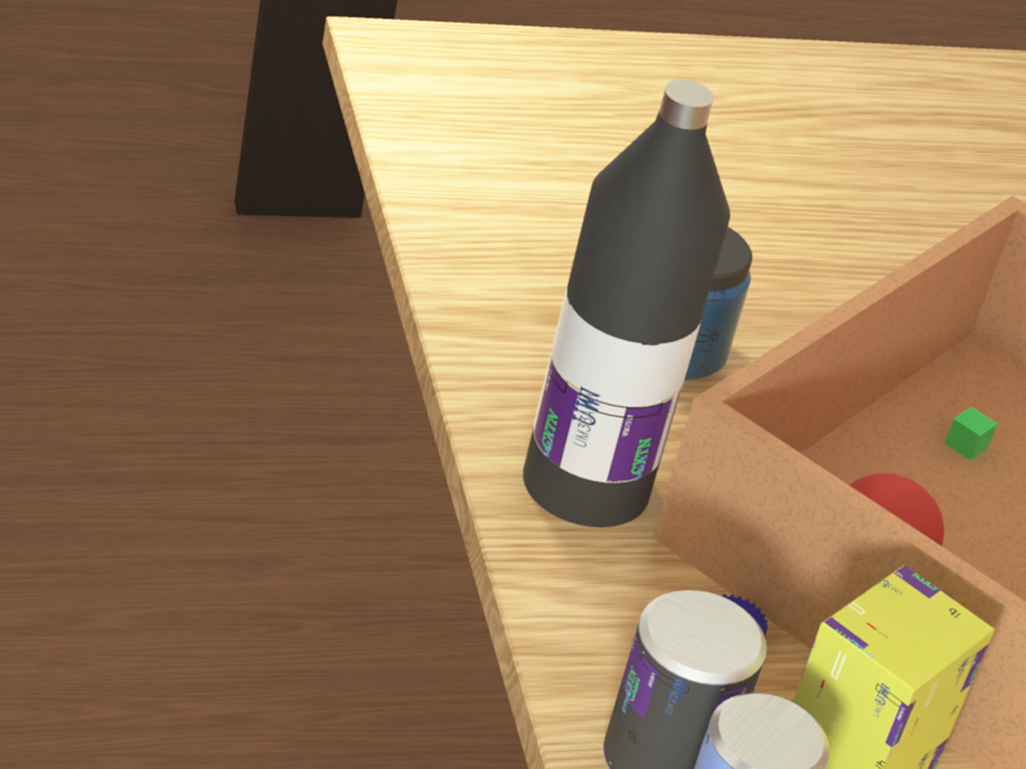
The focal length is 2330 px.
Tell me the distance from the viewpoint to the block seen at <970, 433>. 1.66 m
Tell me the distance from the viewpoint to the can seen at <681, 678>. 1.30 m
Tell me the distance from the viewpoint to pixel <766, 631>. 1.47 m
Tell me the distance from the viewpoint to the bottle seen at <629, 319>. 1.44 m
